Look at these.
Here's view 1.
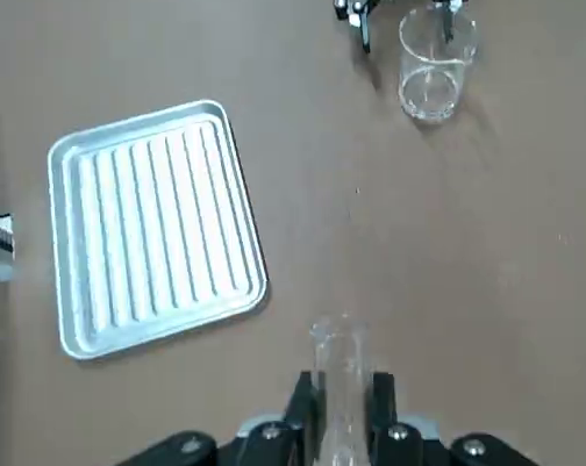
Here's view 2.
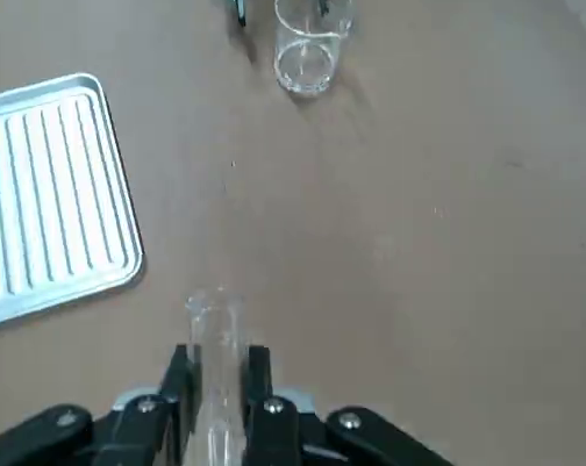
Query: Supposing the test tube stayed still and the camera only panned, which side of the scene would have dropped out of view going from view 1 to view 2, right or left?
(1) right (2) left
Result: 2
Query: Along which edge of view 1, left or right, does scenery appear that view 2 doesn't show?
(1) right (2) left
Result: 2
